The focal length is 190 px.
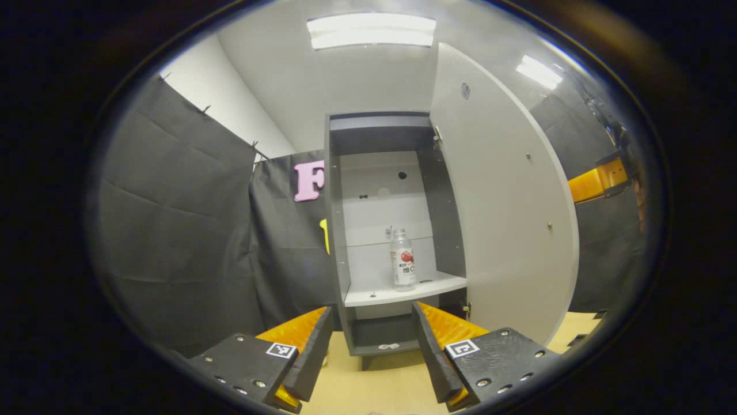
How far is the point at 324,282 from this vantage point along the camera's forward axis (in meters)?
1.019

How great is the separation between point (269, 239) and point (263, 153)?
1024mm

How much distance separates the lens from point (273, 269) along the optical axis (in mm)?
1023

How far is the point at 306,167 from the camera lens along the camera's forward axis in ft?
4.466

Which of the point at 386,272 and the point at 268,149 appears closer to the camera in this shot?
the point at 386,272

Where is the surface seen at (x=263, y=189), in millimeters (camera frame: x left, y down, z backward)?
(798, -178, -1246)

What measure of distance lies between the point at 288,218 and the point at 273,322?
2.727 feet

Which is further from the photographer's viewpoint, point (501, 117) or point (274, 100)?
point (274, 100)

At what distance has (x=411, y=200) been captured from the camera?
0.809m

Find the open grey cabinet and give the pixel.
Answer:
(391,230)

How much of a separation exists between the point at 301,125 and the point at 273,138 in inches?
21.18

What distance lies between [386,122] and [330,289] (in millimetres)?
1035

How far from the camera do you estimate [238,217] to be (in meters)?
1.019

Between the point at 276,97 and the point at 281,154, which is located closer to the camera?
the point at 276,97

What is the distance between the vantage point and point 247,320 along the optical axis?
2.419 ft

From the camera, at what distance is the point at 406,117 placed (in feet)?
1.959

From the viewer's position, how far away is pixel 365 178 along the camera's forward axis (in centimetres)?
83.5

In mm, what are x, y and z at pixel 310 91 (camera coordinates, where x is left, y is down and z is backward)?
(743, -1716, -1824)

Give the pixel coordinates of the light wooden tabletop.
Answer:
(374,386)

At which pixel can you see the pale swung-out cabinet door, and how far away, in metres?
(506, 219), 0.294 metres
